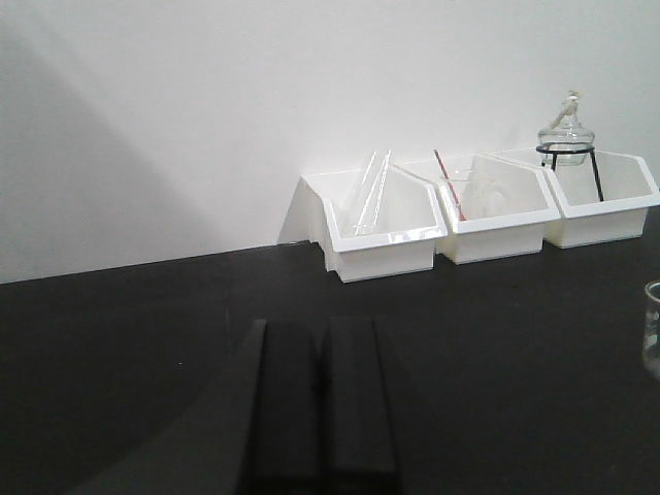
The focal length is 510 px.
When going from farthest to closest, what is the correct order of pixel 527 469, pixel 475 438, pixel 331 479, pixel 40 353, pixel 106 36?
pixel 106 36 → pixel 40 353 → pixel 475 438 → pixel 527 469 → pixel 331 479

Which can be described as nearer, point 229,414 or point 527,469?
point 229,414

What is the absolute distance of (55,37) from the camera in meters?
0.707

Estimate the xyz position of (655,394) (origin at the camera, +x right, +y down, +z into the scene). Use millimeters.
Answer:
(264, 133, 402)

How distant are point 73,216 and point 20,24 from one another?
10.72 inches

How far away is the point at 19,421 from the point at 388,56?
0.675 metres

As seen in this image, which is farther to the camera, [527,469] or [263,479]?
[527,469]

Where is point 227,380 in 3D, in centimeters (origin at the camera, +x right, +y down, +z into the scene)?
(-1.6, 2.8, 9.2)

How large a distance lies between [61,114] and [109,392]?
17.49 inches

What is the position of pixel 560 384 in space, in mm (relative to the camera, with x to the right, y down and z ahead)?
(200, 132, 425)

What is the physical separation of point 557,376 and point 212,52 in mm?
612

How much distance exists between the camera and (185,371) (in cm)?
49.3

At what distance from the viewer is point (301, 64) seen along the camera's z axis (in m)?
0.782

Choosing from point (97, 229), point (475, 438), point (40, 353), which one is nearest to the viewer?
point (475, 438)

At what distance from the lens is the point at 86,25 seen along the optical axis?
71.0 centimetres

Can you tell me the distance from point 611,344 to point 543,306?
0.088 m

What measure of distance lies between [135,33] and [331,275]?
0.440 meters

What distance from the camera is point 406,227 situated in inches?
29.05

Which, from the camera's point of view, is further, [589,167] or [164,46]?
[589,167]

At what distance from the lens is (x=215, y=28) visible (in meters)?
0.744

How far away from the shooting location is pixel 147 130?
0.762 metres

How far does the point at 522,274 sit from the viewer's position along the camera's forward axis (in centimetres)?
64.2

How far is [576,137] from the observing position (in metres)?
0.741
